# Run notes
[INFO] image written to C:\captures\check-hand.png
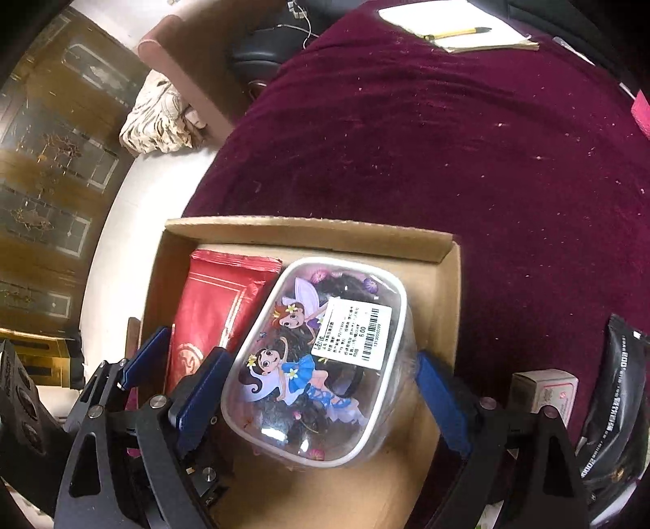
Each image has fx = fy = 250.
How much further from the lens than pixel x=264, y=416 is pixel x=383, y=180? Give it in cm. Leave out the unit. 6.2
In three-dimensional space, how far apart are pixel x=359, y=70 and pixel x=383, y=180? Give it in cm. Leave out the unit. 15.2
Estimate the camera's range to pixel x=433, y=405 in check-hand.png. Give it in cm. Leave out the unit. 8.7
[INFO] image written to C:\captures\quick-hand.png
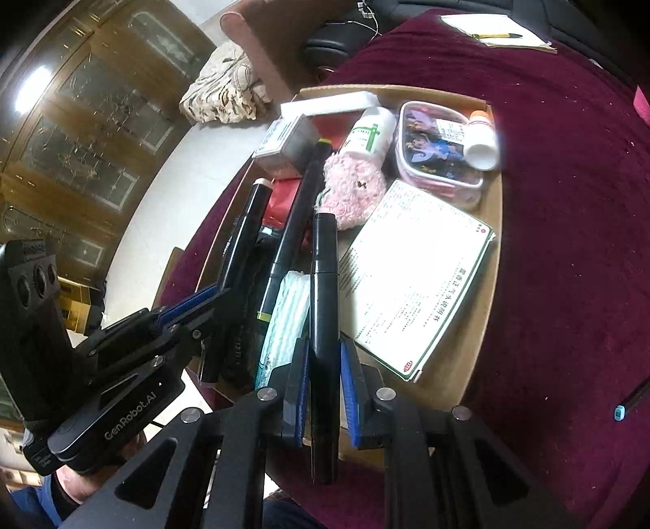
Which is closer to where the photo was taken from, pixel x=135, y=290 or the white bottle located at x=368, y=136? white bottle located at x=368, y=136
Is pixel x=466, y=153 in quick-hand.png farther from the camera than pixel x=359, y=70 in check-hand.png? Nope.
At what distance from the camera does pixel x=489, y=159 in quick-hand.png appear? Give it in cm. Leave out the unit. 12.4
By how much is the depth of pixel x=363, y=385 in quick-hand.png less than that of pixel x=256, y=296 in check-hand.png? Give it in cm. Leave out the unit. 6.7
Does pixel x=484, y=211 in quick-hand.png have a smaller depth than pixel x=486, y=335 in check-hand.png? Nope.
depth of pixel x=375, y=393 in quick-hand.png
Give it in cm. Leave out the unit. 7.9
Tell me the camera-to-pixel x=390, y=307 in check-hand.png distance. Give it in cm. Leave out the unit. 11.8
